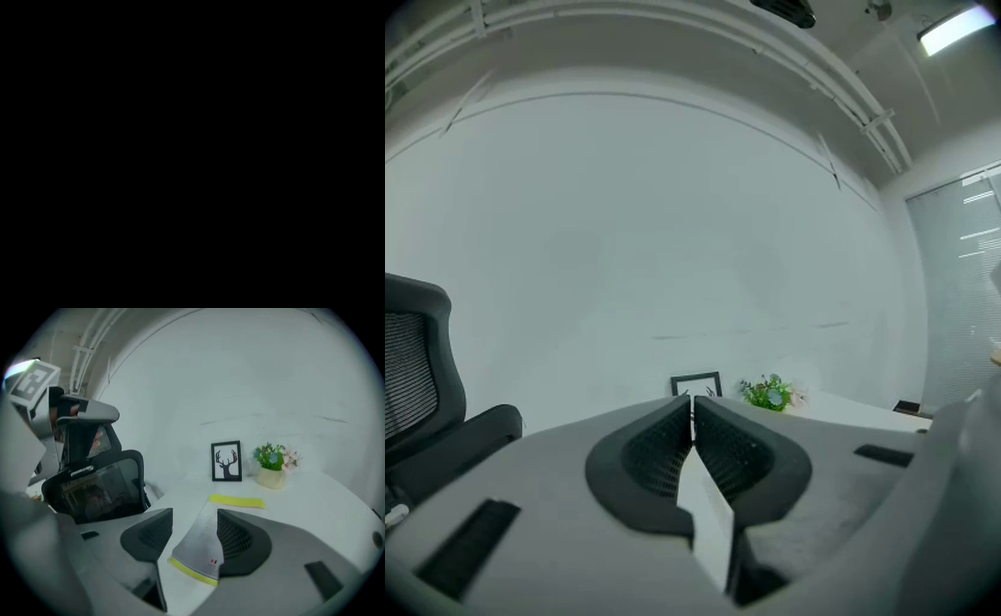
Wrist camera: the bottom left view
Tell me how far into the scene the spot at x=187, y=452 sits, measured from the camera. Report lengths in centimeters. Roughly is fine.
The spot at x=187, y=452 sits about 59 centimeters away.
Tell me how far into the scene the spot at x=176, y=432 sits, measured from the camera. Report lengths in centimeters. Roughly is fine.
The spot at x=176, y=432 sits about 58 centimeters away.
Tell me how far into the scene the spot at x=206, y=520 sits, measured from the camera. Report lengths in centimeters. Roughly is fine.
The spot at x=206, y=520 sits about 23 centimeters away.
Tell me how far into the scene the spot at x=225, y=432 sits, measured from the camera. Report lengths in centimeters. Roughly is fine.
The spot at x=225, y=432 sits about 46 centimeters away.
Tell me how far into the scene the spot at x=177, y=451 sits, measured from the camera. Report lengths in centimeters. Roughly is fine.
The spot at x=177, y=451 sits about 62 centimeters away.
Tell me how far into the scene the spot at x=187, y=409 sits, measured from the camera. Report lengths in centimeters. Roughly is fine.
The spot at x=187, y=409 sits about 51 centimeters away.
